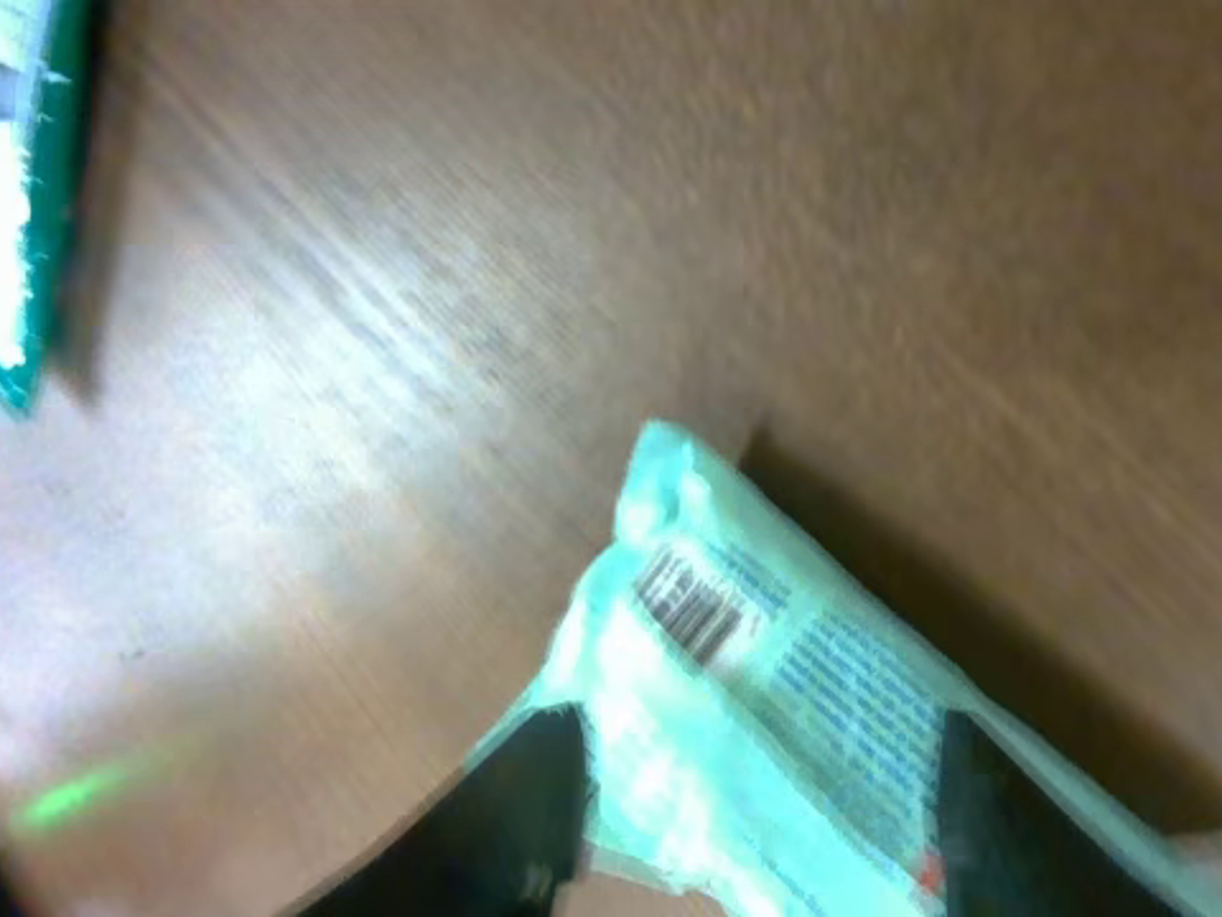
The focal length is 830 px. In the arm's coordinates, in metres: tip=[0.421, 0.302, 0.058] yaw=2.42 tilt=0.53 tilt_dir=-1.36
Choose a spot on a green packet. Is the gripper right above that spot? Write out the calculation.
Green packet: pixel (6, 42)
Where the gripper would land: (854, 640)
Offset right in the picture ~ -0.243 m
Offset up in the picture ~ 0.130 m
Picture right, in the arm's axes = (cos(yaw), sin(yaw)) = (cos(2.42), sin(2.42)) = (-0.751, 0.661)
Picture up, in the arm's axes = (-sin(yaw), cos(yaw)) = (-0.661, -0.751)
Move = offset right * picture right + offset up * picture up = -0.243 * (-0.751, 0.661) + 0.130 * (-0.661, -0.751) = (0.097, -0.258) m
New position = tip + move = (0.421, 0.302) + (0.097, -0.258) = (0.518, 0.044) m
Length of the move = sqrt(0.097**2 + (-0.258)**2) = 0.276 m
Lined up (within 0.02 m)? 0.276 >= 0.02, so no
